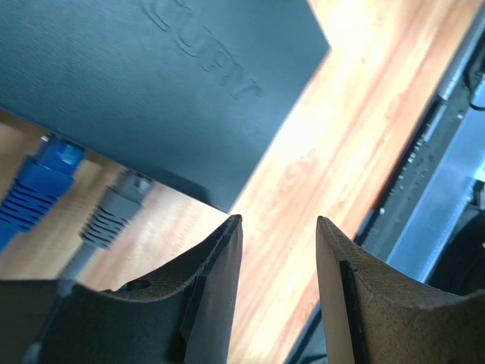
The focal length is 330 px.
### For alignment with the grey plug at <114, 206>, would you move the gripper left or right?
My answer: left.

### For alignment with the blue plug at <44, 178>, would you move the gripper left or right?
My answer: left.

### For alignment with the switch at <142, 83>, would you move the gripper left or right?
My answer: left.

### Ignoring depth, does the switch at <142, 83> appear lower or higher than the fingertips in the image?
The switch at <142, 83> is higher in the image.

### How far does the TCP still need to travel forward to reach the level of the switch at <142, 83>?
Looks like 0.4 inches.

